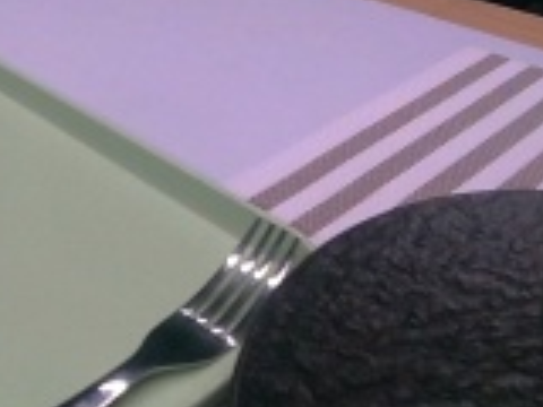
Roughly how far is pixel (459, 8) from pixel (534, 55) in the actual scene?
=> roughly 0.116 m
Which object has the greater depth, pixel (534, 55) or pixel (249, 239)?
=> Pixel (534, 55), I'd say.
what's the real distance pixel (436, 296) to pixel (215, 89)
=> The distance is about 0.188 m.
what depth is pixel (215, 89) at
=> The camera is 0.383 m from pixel (215, 89).
Guess how far pixel (436, 296) is from the lens.
=> I'd estimate 0.238 m.
